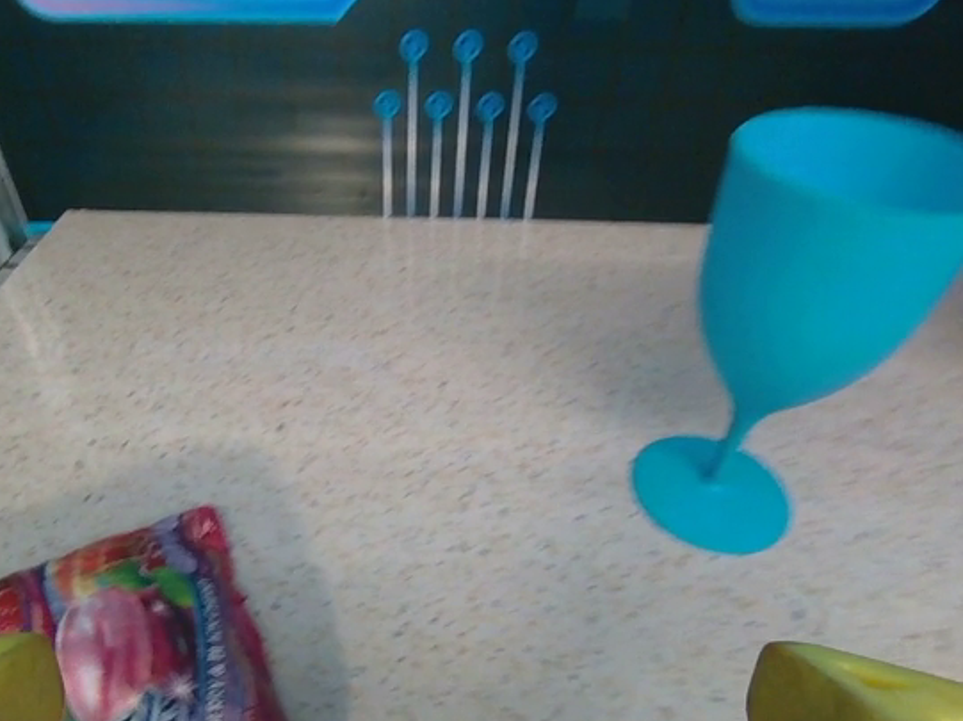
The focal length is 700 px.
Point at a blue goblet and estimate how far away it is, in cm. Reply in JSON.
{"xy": [833, 250], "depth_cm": 20.9}
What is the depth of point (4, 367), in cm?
41.4
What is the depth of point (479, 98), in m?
0.491
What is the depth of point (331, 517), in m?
0.329
